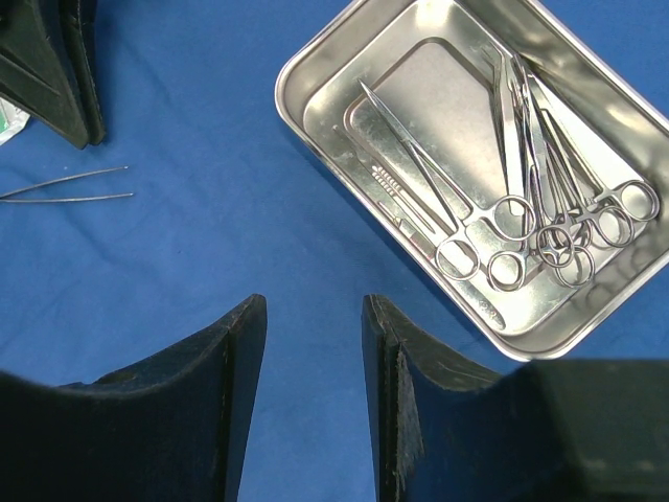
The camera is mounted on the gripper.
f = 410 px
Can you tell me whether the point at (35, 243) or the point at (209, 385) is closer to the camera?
the point at (209, 385)

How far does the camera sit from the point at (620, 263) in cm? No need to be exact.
about 26 cm

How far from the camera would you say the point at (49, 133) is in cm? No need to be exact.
about 32 cm

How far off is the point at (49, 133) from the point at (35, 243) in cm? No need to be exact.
about 9 cm

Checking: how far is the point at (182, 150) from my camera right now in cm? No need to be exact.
about 30 cm

